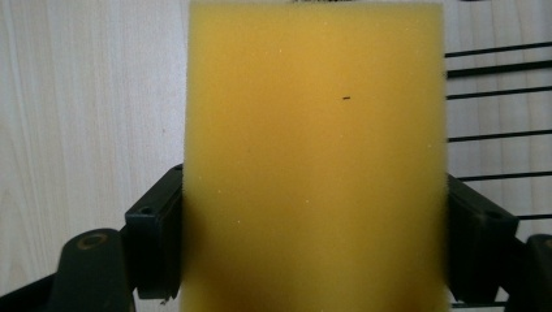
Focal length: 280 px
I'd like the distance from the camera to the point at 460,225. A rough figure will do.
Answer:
65 mm
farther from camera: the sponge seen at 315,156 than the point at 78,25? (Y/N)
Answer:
N
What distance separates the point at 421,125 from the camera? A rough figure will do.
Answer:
63 mm
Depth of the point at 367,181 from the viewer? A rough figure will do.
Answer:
62 mm
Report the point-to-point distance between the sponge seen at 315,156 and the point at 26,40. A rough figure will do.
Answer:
207 mm
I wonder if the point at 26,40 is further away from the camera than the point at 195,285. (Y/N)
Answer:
Y
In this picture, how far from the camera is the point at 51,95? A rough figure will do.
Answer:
171 mm
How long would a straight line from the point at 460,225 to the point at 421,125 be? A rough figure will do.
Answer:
25 mm
